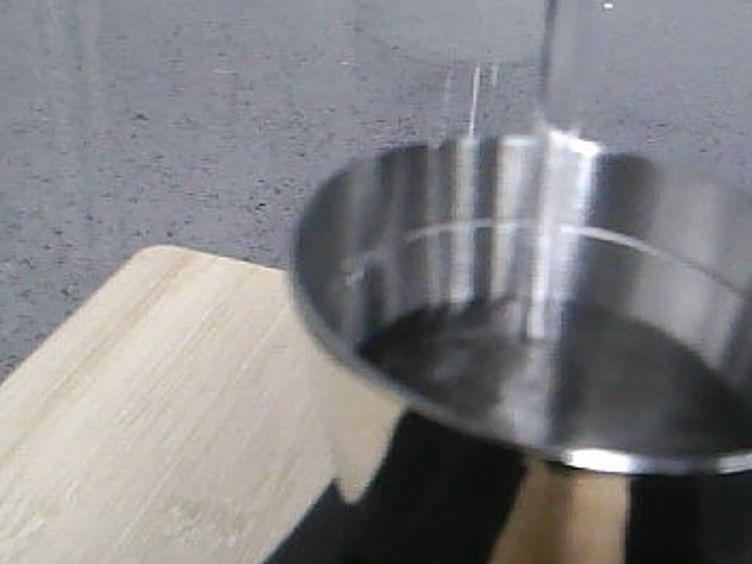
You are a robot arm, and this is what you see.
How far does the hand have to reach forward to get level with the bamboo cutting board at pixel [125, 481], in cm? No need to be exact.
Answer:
I'd say 11 cm.
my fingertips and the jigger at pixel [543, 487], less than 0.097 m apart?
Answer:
yes
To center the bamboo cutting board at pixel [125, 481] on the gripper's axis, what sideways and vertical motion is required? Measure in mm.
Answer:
Move the gripper 90 mm to the left and 68 mm down.
